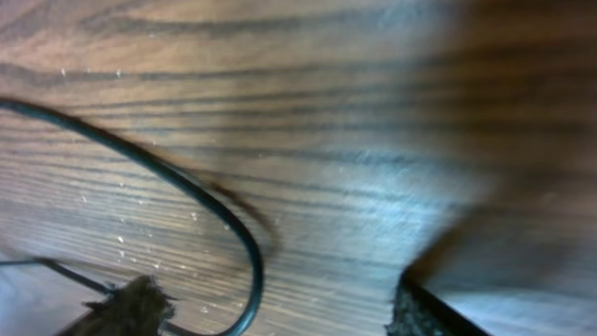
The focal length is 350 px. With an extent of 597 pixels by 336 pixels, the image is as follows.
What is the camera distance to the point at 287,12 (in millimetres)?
69

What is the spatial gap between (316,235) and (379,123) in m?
0.040

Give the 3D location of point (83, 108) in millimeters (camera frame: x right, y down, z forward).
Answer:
(-71, -19, 109)

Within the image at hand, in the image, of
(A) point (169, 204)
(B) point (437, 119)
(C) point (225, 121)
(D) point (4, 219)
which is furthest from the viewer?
(D) point (4, 219)

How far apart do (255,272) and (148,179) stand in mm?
49

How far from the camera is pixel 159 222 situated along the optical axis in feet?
0.417

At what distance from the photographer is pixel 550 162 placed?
6.6 centimetres

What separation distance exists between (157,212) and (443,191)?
0.316ft

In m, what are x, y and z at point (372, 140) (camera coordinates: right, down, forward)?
(0.016, -0.006, 0.077)

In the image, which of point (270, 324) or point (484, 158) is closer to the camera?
point (484, 158)

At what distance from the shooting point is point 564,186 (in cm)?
6.8

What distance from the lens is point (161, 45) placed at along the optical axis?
84 mm

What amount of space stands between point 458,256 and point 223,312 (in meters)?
0.101

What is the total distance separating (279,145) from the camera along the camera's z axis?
8.7 centimetres

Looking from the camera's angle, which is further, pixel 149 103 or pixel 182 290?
pixel 182 290

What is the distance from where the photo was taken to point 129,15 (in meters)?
0.083

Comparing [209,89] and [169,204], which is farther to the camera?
[169,204]

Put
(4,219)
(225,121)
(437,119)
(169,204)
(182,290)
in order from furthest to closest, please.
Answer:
(4,219) → (182,290) → (169,204) → (225,121) → (437,119)

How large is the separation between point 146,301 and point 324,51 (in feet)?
0.229

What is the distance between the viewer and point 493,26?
58 millimetres

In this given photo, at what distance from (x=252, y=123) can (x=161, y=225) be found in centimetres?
6.6

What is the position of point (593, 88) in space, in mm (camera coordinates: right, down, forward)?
(48, -13, 58)

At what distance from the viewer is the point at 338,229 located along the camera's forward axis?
0.095 m
